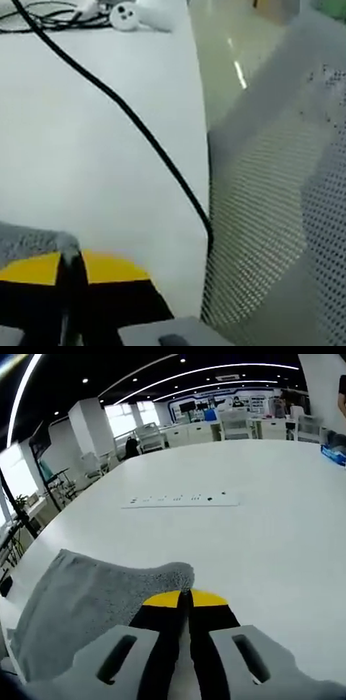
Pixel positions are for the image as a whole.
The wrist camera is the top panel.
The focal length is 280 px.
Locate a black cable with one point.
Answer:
[127,109]

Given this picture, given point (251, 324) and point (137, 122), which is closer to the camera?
point (251, 324)

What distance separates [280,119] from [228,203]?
84mm

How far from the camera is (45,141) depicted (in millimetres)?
243

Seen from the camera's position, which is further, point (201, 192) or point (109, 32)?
point (109, 32)

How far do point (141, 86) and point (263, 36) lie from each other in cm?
362.5

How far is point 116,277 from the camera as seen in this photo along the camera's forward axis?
0.093 meters

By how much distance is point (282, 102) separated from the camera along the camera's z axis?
0.755ft

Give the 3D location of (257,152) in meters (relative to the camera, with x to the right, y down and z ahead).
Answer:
(0.075, -0.016, 0.239)

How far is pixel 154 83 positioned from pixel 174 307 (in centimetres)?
28.6

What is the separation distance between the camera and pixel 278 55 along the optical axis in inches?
9.31

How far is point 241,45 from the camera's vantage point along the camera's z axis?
2.916 m

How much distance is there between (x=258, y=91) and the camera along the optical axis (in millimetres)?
255

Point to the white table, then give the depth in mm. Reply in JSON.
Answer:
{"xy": [14, 122], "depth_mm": 251}

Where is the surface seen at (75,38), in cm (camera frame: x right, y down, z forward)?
(-16.9, -24.4, 44.2)

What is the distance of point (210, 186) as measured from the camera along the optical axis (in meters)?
0.258

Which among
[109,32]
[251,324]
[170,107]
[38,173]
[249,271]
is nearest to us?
[251,324]

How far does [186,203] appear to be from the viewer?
9.04 inches

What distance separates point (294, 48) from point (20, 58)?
381mm
